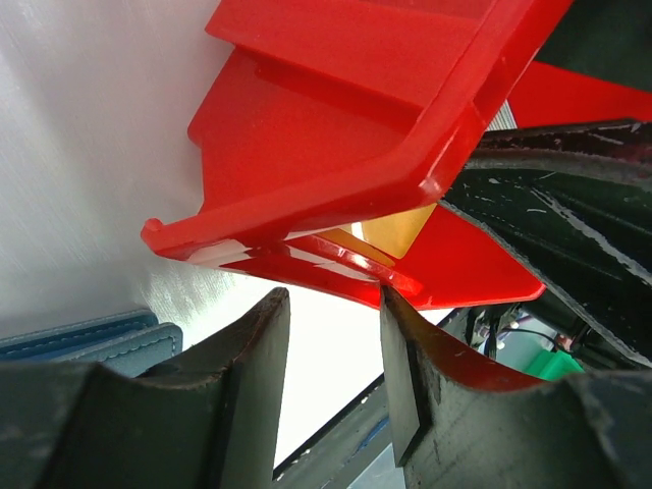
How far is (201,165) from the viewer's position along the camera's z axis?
0.383ft

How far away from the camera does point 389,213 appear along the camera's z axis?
67mm

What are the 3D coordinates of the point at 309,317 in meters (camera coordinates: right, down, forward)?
(-0.011, 0.035, 0.195)

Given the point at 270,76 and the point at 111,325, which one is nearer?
the point at 270,76

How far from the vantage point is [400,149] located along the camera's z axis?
60mm

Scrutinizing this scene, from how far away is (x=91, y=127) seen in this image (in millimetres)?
93

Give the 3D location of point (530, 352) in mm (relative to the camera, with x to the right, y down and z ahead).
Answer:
(353, 191, 700)

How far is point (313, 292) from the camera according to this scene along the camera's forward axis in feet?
0.61

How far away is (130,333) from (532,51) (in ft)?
0.39

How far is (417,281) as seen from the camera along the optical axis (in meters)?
0.16

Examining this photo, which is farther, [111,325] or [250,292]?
[250,292]

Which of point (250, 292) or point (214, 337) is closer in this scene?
point (214, 337)

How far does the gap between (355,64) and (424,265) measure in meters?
0.11

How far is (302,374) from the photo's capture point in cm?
21.7

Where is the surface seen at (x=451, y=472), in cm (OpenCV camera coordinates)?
(2.0, 3.7, 6.4)

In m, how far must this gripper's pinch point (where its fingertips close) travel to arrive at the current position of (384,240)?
0.03

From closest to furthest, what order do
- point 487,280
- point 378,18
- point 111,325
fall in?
point 378,18 → point 111,325 → point 487,280

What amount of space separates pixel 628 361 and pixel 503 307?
108 millimetres

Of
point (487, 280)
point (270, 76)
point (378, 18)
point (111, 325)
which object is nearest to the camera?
point (378, 18)

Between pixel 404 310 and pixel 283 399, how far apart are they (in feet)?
0.43

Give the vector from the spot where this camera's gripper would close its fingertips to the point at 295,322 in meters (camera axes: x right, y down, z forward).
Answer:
(-0.018, 0.018, 0.040)

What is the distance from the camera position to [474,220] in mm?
105

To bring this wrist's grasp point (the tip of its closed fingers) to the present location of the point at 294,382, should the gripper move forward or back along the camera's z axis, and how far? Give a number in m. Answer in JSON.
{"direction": "forward", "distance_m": 0.068}

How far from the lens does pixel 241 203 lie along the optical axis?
77 mm

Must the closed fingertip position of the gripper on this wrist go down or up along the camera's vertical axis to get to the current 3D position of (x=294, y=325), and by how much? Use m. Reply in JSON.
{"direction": "down", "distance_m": 0.019}

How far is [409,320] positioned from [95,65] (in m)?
0.10
